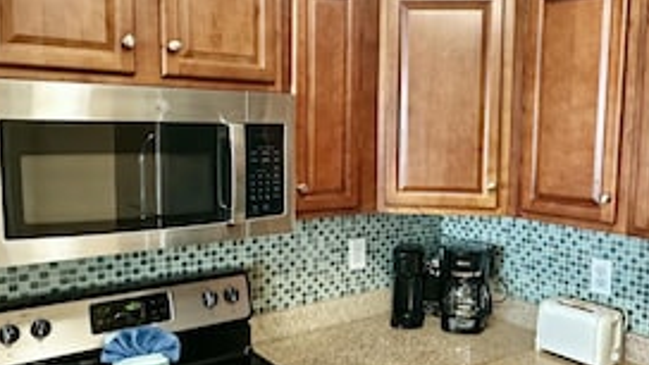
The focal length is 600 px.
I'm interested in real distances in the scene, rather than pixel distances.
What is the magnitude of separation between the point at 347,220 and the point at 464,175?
55 cm

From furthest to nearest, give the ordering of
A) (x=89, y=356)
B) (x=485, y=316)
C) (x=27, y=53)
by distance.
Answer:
1. (x=485, y=316)
2. (x=89, y=356)
3. (x=27, y=53)

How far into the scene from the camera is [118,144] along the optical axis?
1532mm

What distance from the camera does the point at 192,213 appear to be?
1656mm

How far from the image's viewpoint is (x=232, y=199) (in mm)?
1697

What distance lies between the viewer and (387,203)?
211 centimetres

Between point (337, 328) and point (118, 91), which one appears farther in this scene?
point (337, 328)

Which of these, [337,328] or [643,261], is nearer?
[643,261]

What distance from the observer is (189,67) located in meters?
1.69

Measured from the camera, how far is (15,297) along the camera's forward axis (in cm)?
180

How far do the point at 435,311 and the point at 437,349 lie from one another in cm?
33

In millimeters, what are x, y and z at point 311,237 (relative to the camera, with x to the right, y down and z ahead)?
(-34, 214, 2331)

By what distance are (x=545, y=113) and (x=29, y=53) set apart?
1449 mm

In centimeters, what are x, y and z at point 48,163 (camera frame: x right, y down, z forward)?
(-62, -4, 146)

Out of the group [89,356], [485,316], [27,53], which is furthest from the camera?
[485,316]

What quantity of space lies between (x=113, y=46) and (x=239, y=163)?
425mm

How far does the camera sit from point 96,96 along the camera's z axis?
4.87 ft

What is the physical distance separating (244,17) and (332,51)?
32 cm

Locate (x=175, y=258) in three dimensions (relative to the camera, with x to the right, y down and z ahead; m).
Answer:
(-0.48, 0.26, 2.06)

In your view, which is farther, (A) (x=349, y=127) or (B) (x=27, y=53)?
(A) (x=349, y=127)

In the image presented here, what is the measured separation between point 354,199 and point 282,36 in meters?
0.58

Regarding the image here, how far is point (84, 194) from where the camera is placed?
1513 millimetres

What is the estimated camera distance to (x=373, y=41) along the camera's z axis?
2.04 m
